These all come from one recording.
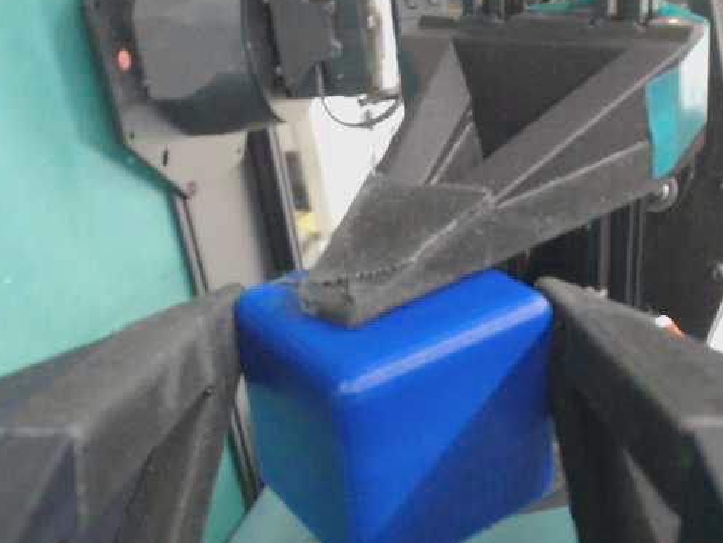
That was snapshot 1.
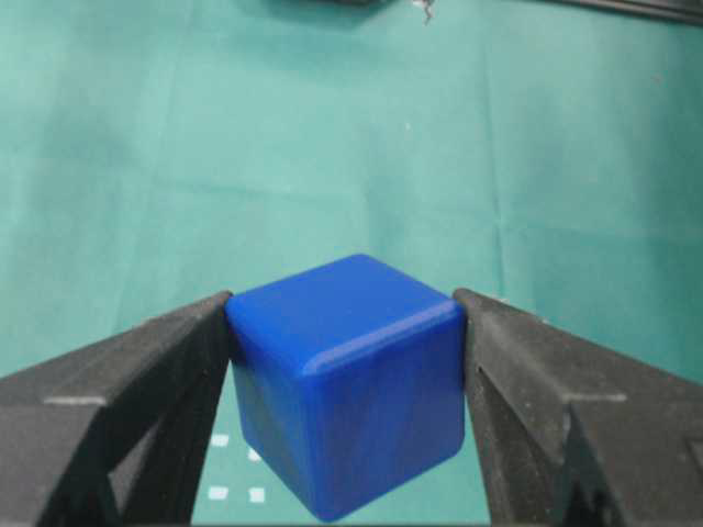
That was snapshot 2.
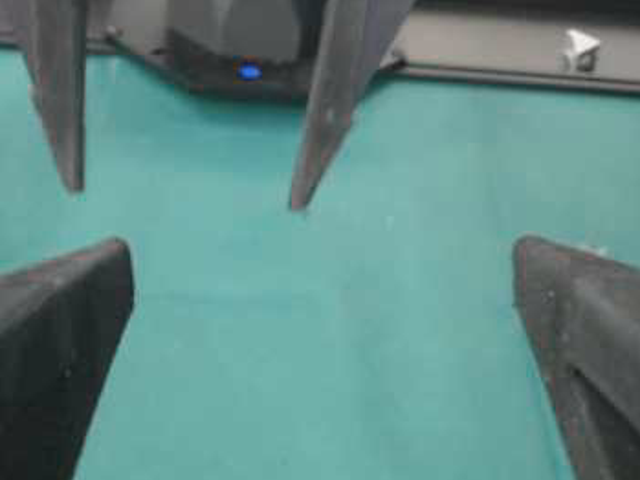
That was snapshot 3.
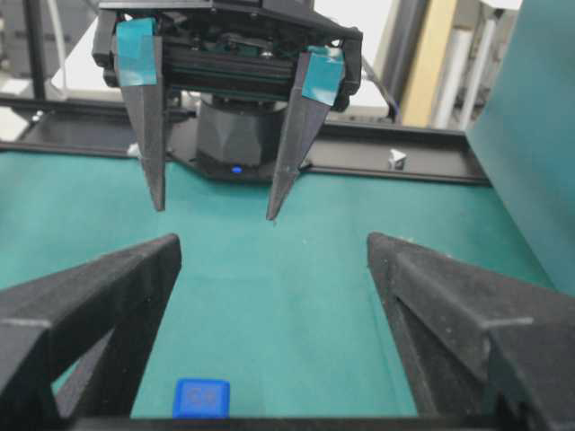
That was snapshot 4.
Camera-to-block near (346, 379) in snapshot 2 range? 0.132 meters
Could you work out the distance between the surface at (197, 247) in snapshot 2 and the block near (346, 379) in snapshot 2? 0.330 meters
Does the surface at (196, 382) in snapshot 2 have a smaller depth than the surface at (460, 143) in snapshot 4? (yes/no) yes
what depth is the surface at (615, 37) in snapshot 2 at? 0.589 meters
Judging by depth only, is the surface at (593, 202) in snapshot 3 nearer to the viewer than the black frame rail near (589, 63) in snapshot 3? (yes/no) yes
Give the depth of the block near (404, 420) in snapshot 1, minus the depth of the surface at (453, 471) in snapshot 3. -0.380 meters
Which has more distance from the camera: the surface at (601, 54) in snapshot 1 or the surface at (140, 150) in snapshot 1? the surface at (140, 150) in snapshot 1
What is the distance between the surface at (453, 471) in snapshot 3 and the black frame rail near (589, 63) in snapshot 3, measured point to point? 0.387 meters
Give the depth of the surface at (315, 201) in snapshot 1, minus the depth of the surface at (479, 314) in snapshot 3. 0.339 meters
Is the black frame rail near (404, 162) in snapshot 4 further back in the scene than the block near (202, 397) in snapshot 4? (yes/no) yes
